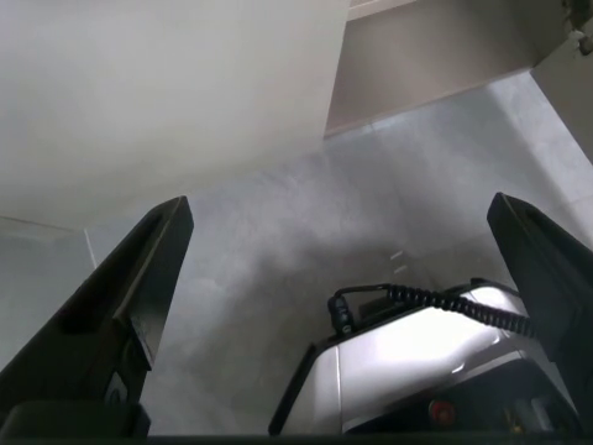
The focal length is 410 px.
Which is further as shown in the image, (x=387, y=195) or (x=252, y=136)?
(x=387, y=195)

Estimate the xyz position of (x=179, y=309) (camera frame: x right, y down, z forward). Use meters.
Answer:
(-0.198, 0.148, 0.692)

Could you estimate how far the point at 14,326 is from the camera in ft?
1.57

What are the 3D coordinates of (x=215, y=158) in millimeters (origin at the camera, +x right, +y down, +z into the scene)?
(-100, -79, 506)

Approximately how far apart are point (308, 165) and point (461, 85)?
0.921 feet

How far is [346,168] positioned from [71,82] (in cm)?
51.4

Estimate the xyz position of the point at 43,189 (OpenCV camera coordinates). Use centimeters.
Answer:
(-25.4, -3.3, 41.3)

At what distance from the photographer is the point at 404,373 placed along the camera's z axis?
18.40 inches

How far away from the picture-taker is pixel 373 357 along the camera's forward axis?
46.3 centimetres

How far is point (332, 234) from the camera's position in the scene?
0.71 metres

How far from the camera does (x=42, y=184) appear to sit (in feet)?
1.32

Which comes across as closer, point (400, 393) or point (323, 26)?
point (323, 26)

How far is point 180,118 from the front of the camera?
36.8 centimetres

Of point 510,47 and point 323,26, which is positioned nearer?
point 323,26

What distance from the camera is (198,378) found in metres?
0.68

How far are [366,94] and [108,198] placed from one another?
1.295ft

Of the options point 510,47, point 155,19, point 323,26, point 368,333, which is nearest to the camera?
point 155,19

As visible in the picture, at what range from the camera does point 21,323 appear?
492mm

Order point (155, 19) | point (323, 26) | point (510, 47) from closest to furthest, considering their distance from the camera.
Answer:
point (155, 19)
point (323, 26)
point (510, 47)

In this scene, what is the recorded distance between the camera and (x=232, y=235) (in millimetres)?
704

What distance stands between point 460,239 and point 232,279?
40.8 centimetres

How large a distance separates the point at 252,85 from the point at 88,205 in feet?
0.94

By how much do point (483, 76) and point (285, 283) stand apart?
466 millimetres
